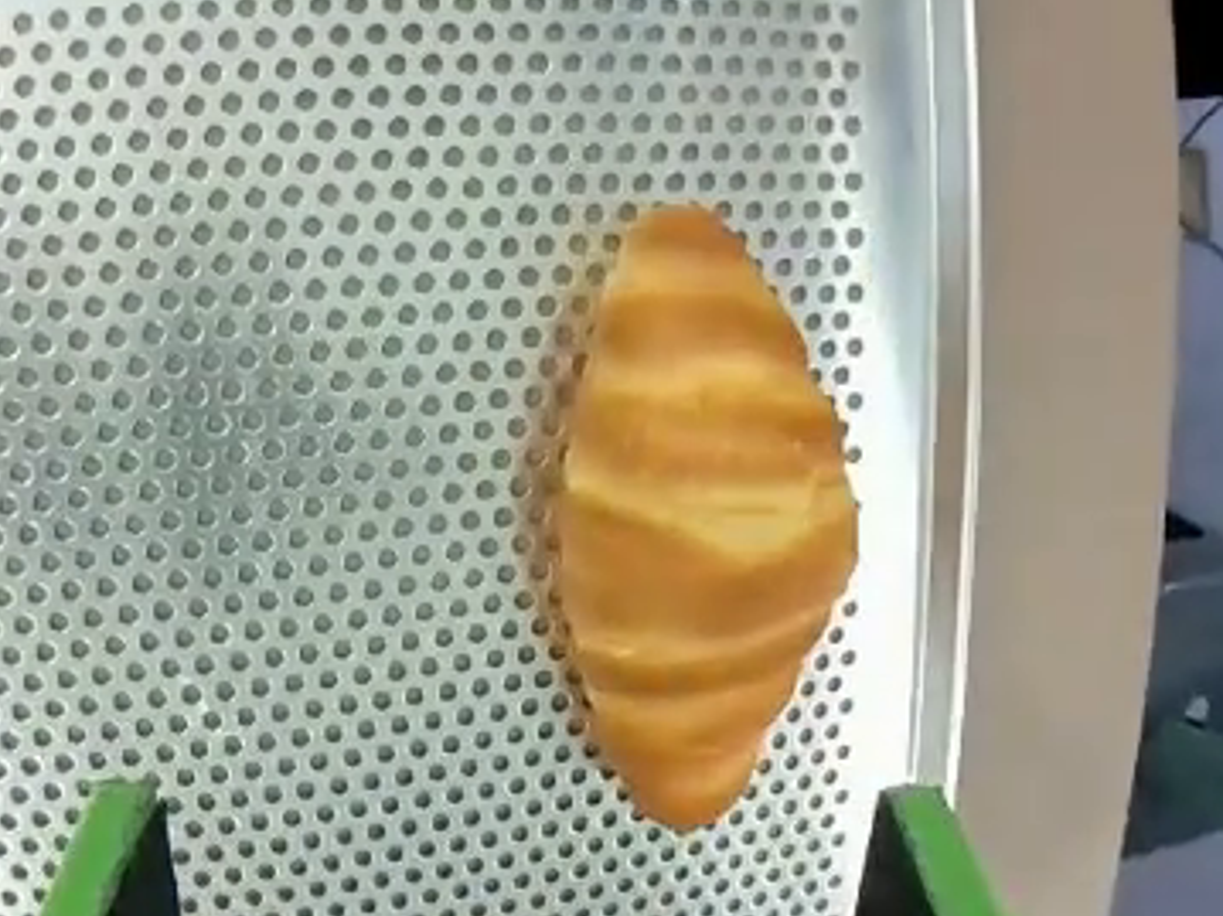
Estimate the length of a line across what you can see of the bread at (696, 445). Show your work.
Real size ≈ 14.5 cm
Opposite edges: (696, 206), (696, 829)
Size in pixels = 829 - 206 = 623 px
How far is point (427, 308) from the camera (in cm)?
27.4
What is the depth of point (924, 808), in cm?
12.2
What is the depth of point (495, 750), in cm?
30.0
